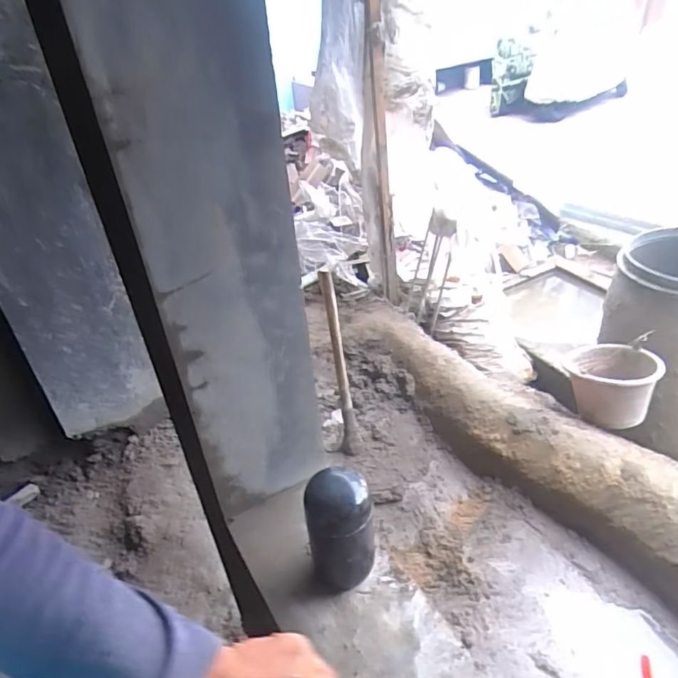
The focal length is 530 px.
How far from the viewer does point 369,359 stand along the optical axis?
2.043 m

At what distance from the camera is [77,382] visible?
1.568m

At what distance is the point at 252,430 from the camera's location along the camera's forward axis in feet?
1.919

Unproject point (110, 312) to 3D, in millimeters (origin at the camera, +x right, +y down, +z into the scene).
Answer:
(-653, -76, 1525)

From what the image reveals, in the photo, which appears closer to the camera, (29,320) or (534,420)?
(29,320)

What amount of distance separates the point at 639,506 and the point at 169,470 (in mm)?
1328

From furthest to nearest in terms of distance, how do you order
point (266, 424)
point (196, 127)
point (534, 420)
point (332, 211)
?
point (332, 211)
point (534, 420)
point (266, 424)
point (196, 127)

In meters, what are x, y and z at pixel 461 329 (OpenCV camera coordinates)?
(0.540, -0.042, 2.342)

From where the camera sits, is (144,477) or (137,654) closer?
(137,654)

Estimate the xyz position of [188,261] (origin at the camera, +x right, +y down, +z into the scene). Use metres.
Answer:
(-0.127, -0.066, 0.451)

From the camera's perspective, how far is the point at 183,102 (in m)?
0.392

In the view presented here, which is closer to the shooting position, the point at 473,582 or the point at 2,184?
the point at 2,184

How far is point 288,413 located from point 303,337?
98 millimetres

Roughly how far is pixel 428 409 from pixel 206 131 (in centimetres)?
159.9

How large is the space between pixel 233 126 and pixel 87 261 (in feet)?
3.846

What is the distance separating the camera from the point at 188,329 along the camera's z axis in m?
0.480

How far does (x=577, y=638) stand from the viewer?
134.3cm

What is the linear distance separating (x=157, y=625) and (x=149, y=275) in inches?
10.40

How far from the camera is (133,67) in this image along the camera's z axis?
367 millimetres

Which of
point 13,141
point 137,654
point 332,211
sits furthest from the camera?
point 332,211

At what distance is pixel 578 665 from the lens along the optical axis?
1.292 metres

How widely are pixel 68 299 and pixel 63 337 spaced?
11.7 cm

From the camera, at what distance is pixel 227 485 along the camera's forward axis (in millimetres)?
604
